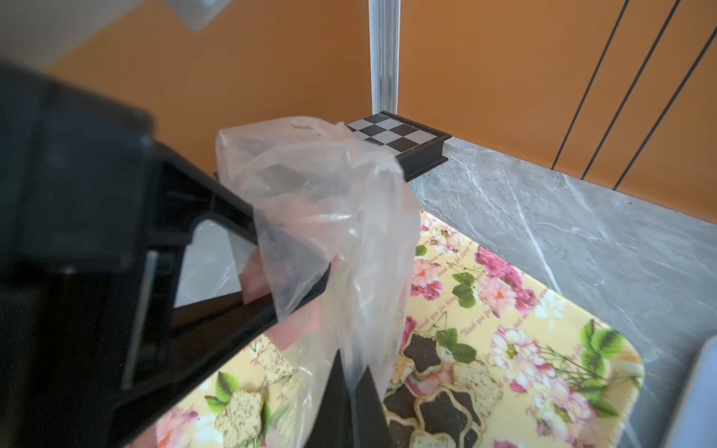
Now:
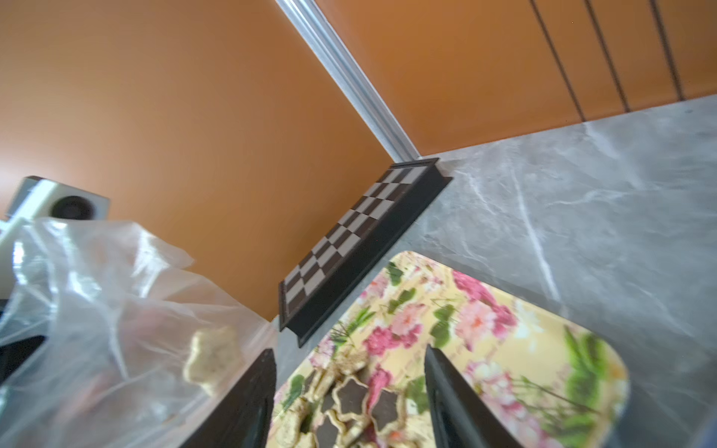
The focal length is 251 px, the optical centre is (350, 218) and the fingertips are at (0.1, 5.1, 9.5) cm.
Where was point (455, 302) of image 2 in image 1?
[474, 272]
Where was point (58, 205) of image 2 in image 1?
out of view
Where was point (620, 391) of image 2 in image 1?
[637, 370]
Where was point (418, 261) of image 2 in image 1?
[431, 223]
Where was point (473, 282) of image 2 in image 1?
[502, 263]
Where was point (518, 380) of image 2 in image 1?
[545, 349]
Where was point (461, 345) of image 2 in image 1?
[488, 311]
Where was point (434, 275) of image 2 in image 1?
[448, 242]
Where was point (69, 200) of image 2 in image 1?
out of view
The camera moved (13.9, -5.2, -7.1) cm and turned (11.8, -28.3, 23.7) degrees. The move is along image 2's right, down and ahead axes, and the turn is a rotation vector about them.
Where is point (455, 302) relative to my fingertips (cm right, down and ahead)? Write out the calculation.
Match in image 1: (474, 272)
Lens distortion: small
Corrected for the turn = (474, 272) rotated by (-11.8, 28.3, -23.7) degrees = (758, 248)
Parallax in x = 758 − 455 = 303 px
Pixels from centre = 758 − 350 = 408 px
Depth = (focal length × move right − pixels from centre × move ahead) / parallax = (251 × 13.9 − 408 × (-7.1)) / 303 = (3488.9 − (-2896.8)) / 303 = 6385.7 / 303 = 21.1 cm
Right of the camera ≈ 8.8 cm
Down from the camera ≈ 6.6 cm
From the fingertips = (right, down, depth) − fingertips = (8.8, 6.6, 21.1) − (0.1, 5.1, 9.5) = (8.7, 1.5, 11.6) cm
Between the fingers? no
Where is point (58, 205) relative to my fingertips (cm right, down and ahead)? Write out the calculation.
Match in image 1: out of view, so can't triangulate
Estimated depth ≈ 16.1 cm
Right of the camera = (x − centre x) × depth / focal length = (58 − 350) × 16.1 / 251 = -18.7 cm
Down from the camera = (y − centre y) × depth / focal length = (205 − 218) × 16.1 / 251 = -0.8 cm
From the fingertips = (right, down, depth) − fingertips = (-18.7, -0.8, 16.1) − (0.1, 5.1, 9.5) = (-18.8, -5.9, 6.6) cm
Between the fingers? no
